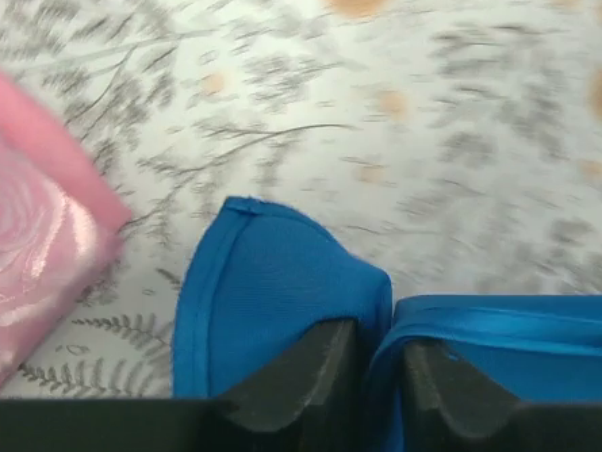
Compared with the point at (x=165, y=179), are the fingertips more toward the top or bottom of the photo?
bottom
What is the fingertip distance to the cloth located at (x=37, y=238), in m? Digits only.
0.144
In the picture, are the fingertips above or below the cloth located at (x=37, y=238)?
below
